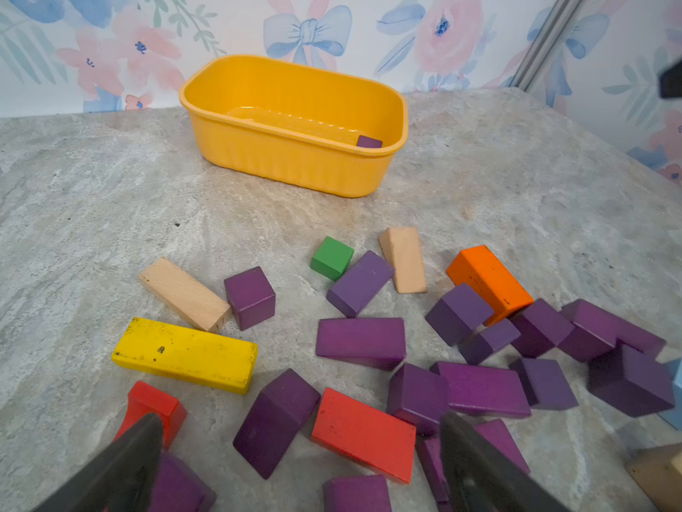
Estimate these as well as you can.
In the left-right direction, how far is the orange block at pixel (x=360, y=432) from the fingers, in centimeters? No need to be exact. right 3
Which is in closer range of the fingertips, the green cube at pixel (x=331, y=258) or the red block at pixel (x=147, y=399)? red block
Should the gripper go up or down in the onboard camera view so it's aimed squarely at the orange block at pixel (x=360, y=432)? down
Right or left: which way to slide the gripper toward the yellow block at pixel (x=195, y=356)? left
Along the approach direction, how far must the gripper still advance to reach the orange block at pixel (x=360, y=432), in centimeters? No need to be exact. Digits only. 5
